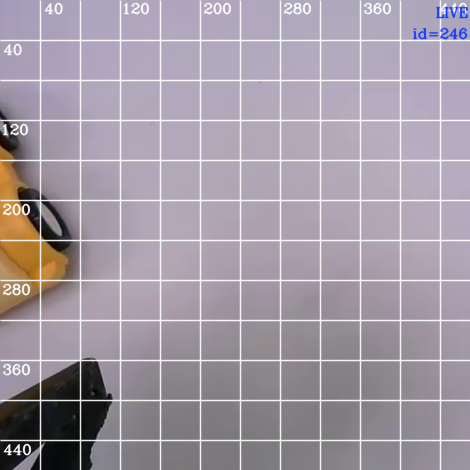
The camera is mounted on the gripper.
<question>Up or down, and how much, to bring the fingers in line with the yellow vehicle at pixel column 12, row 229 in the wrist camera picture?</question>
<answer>up: 20 mm</answer>
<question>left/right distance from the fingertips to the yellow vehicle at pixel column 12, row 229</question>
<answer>left: 94 mm</answer>
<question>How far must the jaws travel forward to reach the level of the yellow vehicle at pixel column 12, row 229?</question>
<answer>47 mm</answer>
